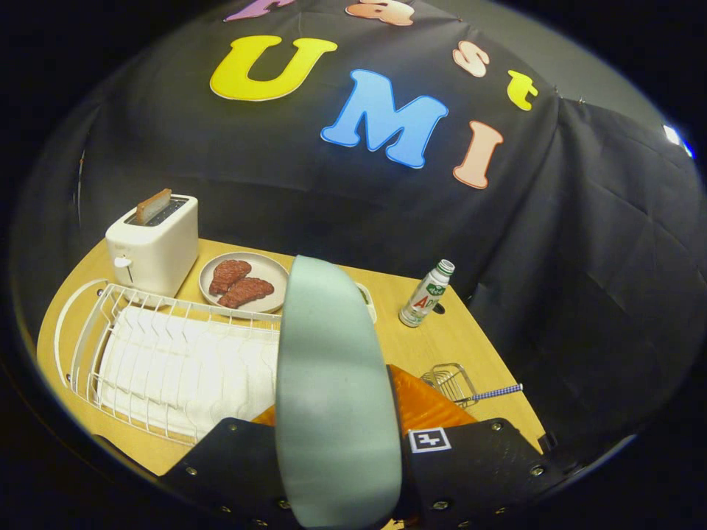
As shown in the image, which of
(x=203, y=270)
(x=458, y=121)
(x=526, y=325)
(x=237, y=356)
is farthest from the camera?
(x=526, y=325)

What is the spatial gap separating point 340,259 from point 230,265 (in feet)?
1.287

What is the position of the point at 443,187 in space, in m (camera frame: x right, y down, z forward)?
(0.307, -0.312, 0.754)

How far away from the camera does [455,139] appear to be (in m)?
0.663

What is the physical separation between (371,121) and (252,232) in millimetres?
502

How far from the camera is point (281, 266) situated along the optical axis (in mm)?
533

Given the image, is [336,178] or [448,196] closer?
[336,178]

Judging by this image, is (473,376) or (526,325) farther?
(526,325)

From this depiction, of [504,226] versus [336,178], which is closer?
[336,178]

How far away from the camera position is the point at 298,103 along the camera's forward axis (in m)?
0.486

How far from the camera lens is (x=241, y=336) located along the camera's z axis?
1.189 ft

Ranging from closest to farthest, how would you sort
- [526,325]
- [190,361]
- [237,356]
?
[190,361]
[237,356]
[526,325]

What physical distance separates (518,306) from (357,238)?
0.711m

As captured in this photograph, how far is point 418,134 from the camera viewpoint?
2.058 feet

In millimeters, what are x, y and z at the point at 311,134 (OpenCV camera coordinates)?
(-116, -401, 551)

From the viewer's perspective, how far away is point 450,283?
1.000 m

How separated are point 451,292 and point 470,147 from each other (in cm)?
60.5

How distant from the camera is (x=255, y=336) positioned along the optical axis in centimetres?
37.4

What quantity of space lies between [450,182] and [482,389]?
0.733 meters

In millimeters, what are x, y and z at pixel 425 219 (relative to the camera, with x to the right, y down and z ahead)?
(249, -184, 806)

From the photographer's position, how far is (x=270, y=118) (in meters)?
0.489

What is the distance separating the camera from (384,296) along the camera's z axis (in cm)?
62.5

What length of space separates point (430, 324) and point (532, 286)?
1.801 ft
